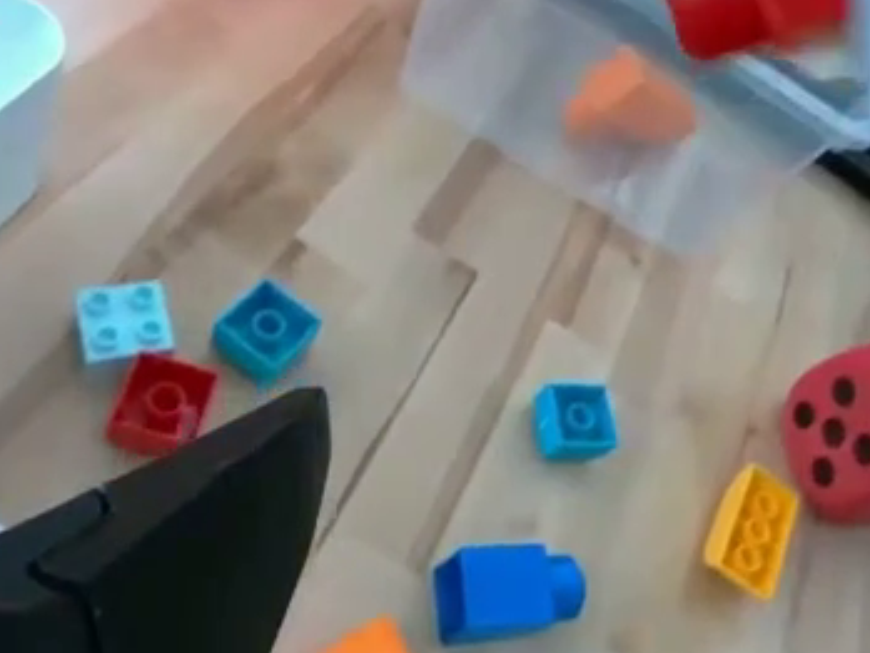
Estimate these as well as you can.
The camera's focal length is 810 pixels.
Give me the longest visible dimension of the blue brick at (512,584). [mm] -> 61 mm
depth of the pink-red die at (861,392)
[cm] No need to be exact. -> 42 cm
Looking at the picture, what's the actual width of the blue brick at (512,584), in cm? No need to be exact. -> 3 cm
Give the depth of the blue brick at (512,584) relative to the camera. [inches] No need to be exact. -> 13 in
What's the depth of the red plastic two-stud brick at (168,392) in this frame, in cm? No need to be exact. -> 31 cm
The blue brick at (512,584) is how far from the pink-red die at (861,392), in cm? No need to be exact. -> 22 cm
